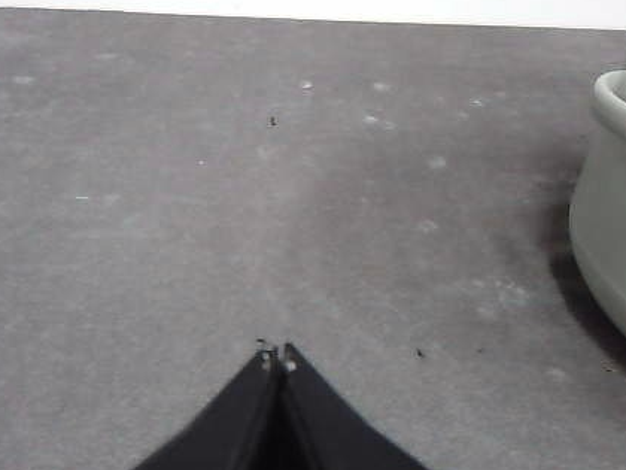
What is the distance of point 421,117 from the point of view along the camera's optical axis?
0.538 metres

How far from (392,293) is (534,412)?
9.0 centimetres

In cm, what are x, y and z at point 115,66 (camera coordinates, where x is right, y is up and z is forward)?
(-17.5, 15.0, 59.2)

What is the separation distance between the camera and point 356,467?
0.085 metres

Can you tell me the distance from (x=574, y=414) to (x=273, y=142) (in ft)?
0.913

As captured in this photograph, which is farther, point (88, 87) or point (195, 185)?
point (88, 87)

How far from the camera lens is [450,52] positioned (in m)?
0.673

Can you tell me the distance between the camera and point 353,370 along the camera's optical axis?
0.979ft

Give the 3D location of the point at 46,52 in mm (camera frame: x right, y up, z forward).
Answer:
(-245, 168, 613)

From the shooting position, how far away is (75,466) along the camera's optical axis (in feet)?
0.808

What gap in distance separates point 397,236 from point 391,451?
0.998 ft

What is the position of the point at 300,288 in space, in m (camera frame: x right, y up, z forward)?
(-0.006, -0.027, 0.344)

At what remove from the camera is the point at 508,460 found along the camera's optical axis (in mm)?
265

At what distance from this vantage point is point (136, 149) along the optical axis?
18.08 inches

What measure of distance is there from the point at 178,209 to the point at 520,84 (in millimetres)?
357

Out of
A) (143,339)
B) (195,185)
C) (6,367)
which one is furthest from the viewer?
(195,185)

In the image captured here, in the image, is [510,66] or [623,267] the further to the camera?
[510,66]

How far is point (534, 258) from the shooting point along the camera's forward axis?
0.379 metres

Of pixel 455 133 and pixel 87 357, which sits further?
pixel 455 133

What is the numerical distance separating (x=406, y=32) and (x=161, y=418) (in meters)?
0.566

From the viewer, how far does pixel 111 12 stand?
0.733 m

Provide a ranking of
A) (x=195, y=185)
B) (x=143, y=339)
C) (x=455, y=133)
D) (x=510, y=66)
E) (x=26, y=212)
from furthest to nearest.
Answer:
(x=510, y=66)
(x=455, y=133)
(x=195, y=185)
(x=26, y=212)
(x=143, y=339)
